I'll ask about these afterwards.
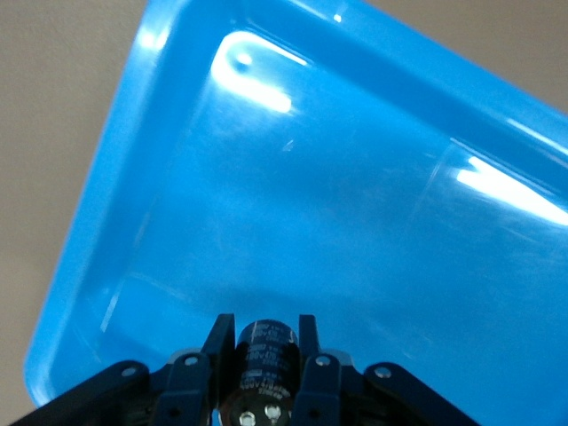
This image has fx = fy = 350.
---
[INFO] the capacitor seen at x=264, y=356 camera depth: 131 mm
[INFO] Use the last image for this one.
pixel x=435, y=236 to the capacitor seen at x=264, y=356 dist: 109 mm
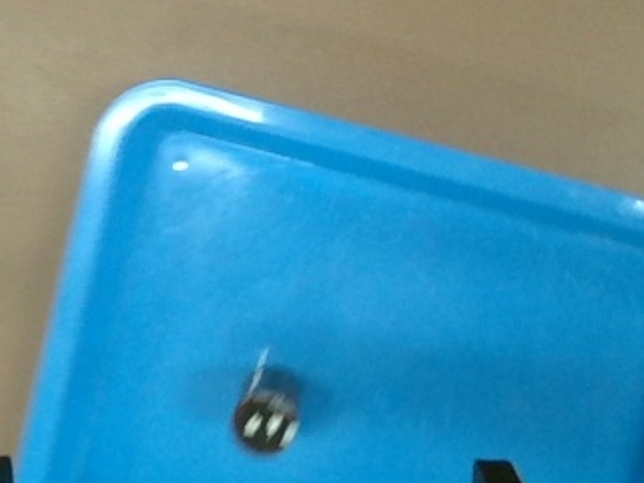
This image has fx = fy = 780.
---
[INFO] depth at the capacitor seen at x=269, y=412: 355 mm
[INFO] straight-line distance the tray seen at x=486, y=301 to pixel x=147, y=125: 189 mm
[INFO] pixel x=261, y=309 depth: 396 mm
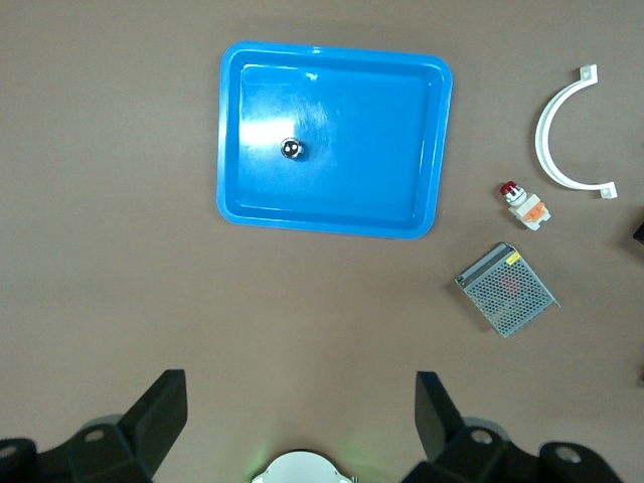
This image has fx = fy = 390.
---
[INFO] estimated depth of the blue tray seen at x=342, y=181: 611 mm
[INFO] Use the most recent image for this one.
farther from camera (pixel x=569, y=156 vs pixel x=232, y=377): Pixel x=232, y=377
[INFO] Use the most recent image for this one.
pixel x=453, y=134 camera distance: 594 mm
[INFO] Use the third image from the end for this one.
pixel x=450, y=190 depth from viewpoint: 174 mm
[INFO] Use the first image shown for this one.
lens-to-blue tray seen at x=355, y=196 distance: 178 mm
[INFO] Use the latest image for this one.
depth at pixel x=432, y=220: 591 mm
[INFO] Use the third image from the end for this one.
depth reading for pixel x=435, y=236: 181 mm
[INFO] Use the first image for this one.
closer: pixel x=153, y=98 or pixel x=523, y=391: Pixel x=153, y=98
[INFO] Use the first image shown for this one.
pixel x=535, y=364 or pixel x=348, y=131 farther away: Pixel x=535, y=364
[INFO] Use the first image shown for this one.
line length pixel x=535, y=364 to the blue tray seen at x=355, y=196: 148 mm
